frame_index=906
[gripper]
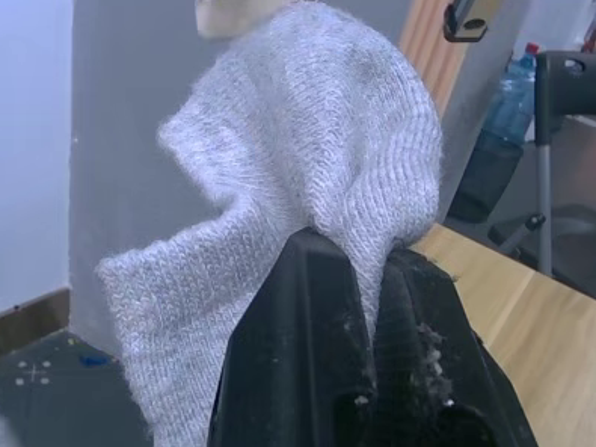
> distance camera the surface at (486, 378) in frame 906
68mm
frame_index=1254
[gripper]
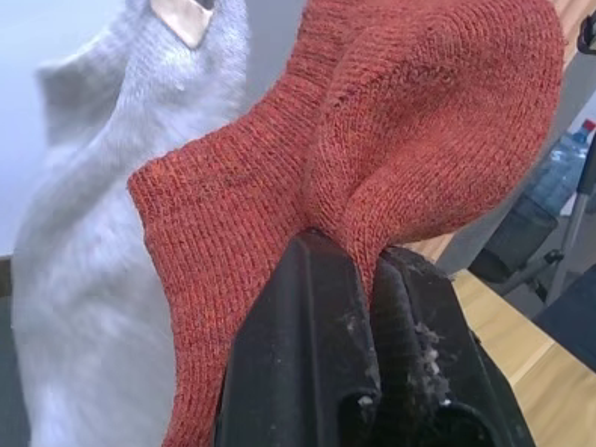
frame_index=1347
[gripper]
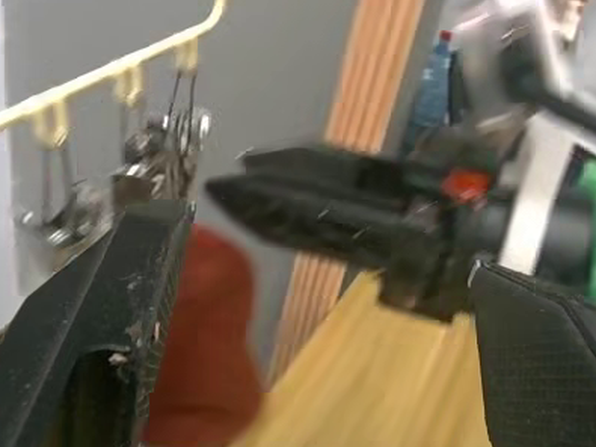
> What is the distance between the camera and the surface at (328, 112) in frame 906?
103mm
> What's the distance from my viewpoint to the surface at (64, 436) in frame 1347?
58mm
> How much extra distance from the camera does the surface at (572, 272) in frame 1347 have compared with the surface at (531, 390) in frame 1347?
129mm
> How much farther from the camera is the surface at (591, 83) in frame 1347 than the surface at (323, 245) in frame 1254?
663mm
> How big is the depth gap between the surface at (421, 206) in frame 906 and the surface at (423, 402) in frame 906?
27mm
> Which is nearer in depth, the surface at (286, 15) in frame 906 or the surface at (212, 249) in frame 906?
the surface at (212, 249) in frame 906
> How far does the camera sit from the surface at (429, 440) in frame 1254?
63mm
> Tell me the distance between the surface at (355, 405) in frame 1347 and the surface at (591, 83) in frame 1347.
556mm
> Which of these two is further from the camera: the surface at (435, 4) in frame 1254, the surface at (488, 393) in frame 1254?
the surface at (435, 4) in frame 1254
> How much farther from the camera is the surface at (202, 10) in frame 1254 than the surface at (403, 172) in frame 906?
52mm
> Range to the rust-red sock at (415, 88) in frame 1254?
96mm
